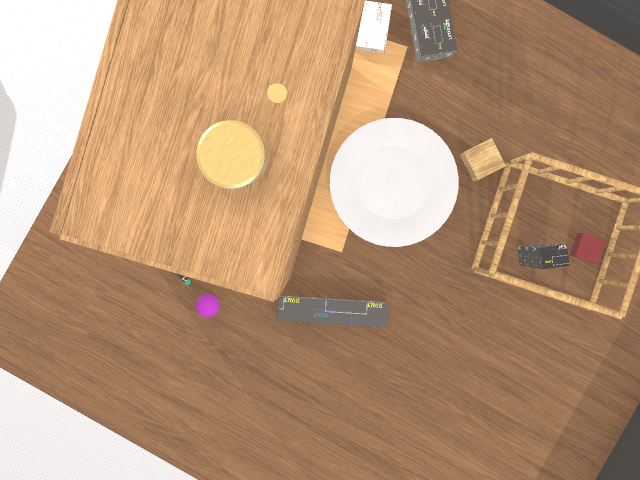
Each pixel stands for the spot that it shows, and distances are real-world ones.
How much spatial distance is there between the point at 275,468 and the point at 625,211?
2.593 feet

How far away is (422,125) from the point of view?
1840 millimetres

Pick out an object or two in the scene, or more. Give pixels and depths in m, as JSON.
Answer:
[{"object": "box", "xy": [543, 255], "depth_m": 1.665}, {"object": "plate", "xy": [394, 182], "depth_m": 1.853}]

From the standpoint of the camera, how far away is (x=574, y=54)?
1857mm

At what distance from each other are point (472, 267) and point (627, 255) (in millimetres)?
275

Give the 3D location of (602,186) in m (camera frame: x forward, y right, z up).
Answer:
(1.860, 0.516, 0.098)

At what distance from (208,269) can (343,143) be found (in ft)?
1.999

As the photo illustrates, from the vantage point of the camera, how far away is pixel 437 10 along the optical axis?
5.844 ft

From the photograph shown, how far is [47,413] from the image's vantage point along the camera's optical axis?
258.4 cm

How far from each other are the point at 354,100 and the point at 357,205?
0.192 m

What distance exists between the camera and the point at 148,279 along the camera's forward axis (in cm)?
186.1

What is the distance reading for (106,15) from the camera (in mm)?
2575

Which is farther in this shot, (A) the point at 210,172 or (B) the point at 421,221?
(B) the point at 421,221

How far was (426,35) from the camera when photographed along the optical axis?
1.782 metres

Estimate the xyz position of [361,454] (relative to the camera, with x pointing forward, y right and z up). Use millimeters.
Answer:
(1864, 76, -392)

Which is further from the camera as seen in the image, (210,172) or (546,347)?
(546,347)

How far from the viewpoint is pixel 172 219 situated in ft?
4.261
